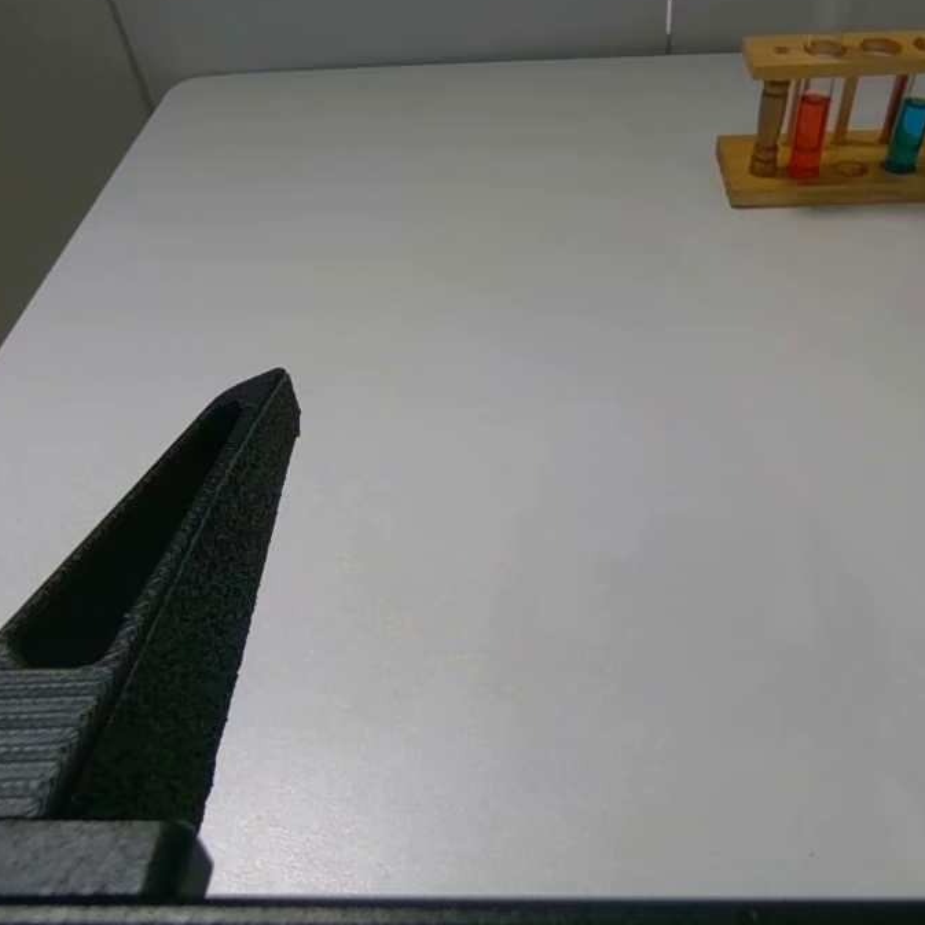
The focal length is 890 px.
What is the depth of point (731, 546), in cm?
35.1
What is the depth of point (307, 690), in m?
0.32
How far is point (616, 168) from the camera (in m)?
0.54
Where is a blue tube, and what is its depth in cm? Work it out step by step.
Pixel: (916, 109)
Edges: (897, 173), (920, 98)
Apparent size = √((920 - 897)² + (173 - 98)²) = 78 px
Physical size ≈ 4.2 cm
Distance = focal length · physical size / apparent size = 890 · 4.2 / 78 = 47.9 cm
